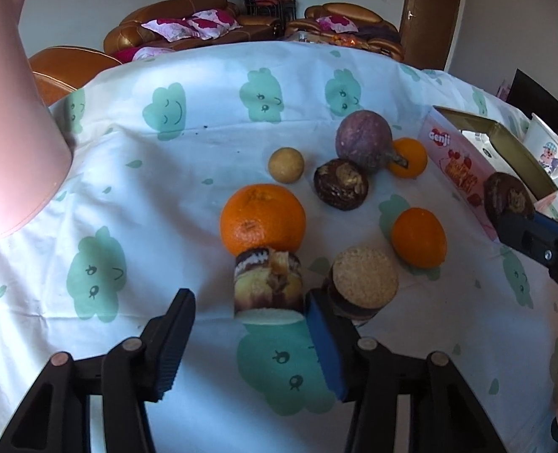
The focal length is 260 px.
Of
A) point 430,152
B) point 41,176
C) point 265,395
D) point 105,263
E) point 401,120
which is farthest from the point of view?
point 401,120

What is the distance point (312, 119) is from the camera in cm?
24.8

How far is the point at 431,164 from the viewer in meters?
0.231

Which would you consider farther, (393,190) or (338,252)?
(393,190)

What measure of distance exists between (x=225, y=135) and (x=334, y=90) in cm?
13.3

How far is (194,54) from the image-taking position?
218mm

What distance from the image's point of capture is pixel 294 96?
24.5 cm

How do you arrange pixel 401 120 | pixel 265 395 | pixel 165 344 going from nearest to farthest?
1. pixel 165 344
2. pixel 265 395
3. pixel 401 120

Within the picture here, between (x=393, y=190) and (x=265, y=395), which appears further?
(x=393, y=190)

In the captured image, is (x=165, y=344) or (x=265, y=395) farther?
(x=265, y=395)

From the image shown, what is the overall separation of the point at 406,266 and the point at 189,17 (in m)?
2.980

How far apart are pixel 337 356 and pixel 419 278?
0.104m

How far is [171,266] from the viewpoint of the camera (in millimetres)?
133

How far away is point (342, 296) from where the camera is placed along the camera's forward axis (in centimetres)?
10.7

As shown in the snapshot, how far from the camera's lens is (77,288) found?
4.52 inches

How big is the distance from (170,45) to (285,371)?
7.077 ft

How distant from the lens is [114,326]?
0.107 metres

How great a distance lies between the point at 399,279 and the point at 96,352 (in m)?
0.180

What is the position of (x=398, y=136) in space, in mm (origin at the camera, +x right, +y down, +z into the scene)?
(136, -99, 253)

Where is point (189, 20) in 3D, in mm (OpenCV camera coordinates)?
(-784, -2014, 1787)

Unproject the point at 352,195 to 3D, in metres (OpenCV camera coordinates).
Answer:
(0.049, -0.020, 0.166)

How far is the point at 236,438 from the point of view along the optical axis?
8.5 cm

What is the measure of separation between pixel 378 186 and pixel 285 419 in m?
0.175
